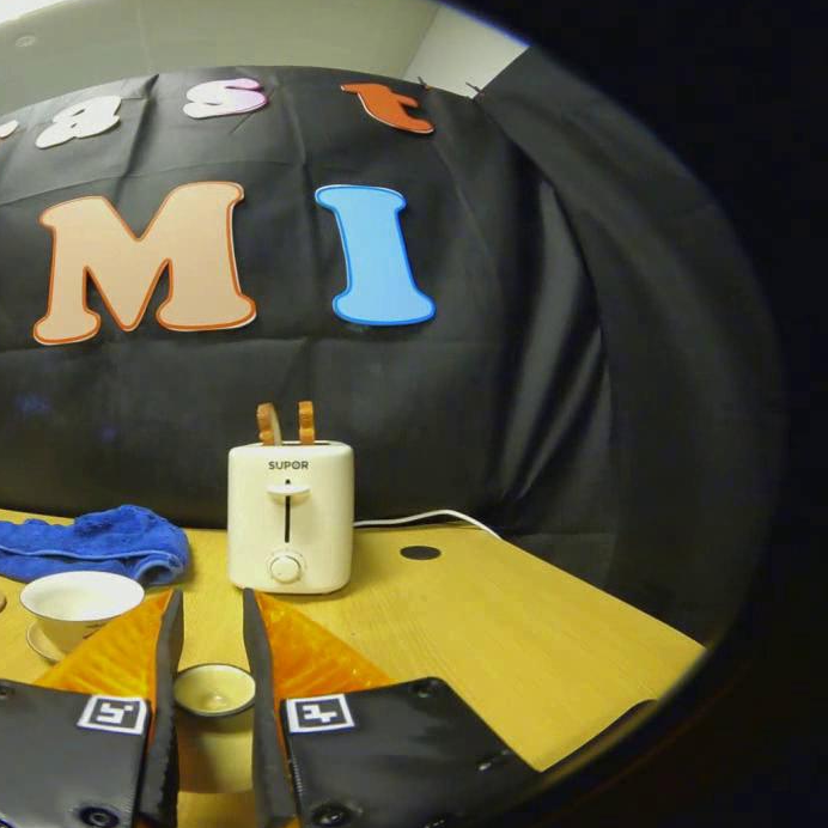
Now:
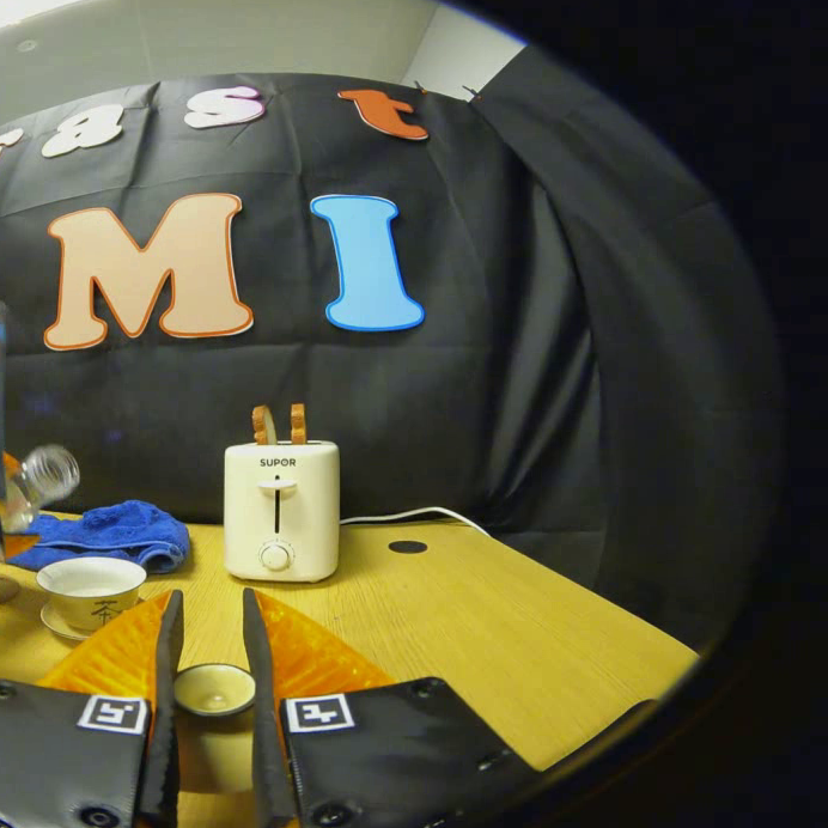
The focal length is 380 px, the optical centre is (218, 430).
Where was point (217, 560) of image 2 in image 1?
[219, 570]
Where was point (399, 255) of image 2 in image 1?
[407, 247]
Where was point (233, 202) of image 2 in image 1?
[235, 191]
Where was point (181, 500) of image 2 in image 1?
[179, 503]
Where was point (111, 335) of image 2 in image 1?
[105, 329]
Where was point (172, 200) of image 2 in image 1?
[171, 188]
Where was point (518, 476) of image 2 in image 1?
[530, 477]
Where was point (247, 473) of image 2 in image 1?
[254, 476]
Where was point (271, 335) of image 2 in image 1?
[274, 329]
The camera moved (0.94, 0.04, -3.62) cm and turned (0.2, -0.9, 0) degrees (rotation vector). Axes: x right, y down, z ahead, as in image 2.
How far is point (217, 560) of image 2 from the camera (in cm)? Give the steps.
In image 1: (219, 570)
Lens distortion: too large to triangulate
Estimated depth ≈ 48.2 cm
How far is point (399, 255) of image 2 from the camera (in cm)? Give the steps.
In image 1: (407, 247)
Lens distortion: too large to triangulate
Estimated depth ≈ 53.8 cm
